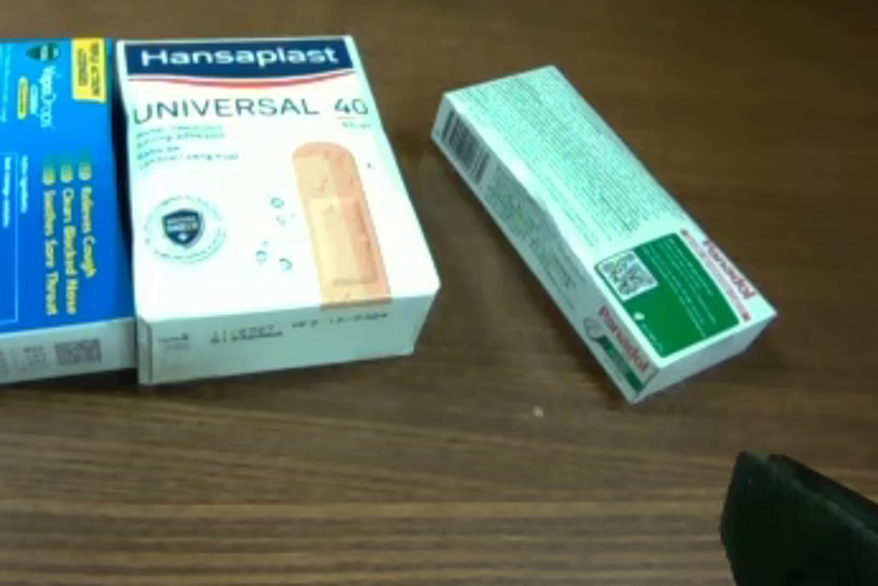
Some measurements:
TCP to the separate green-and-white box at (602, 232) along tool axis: 6.2 inches
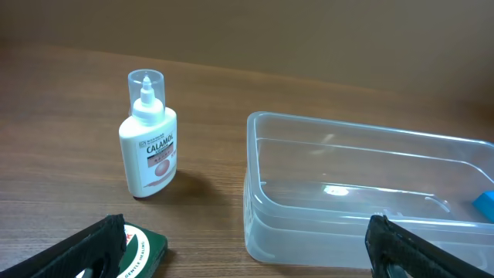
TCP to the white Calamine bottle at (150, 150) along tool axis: 5.6 inches
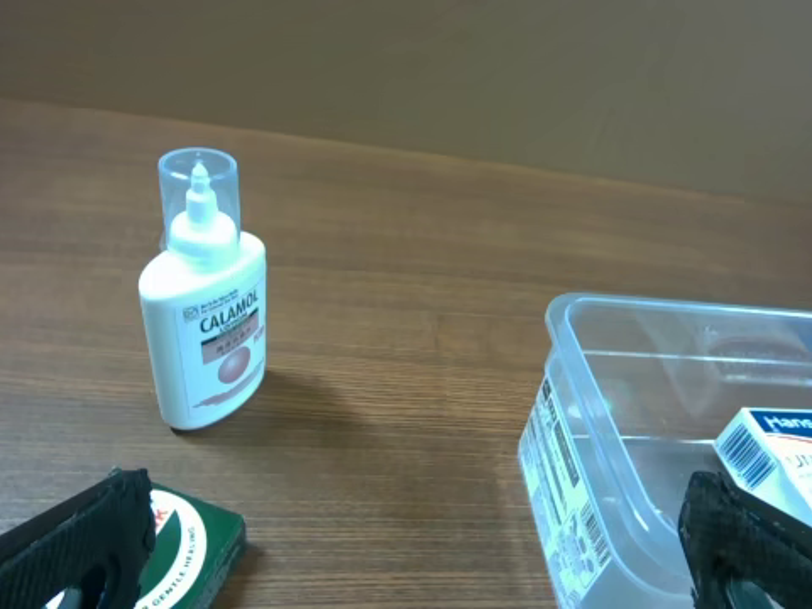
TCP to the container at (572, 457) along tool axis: 3.9 inches
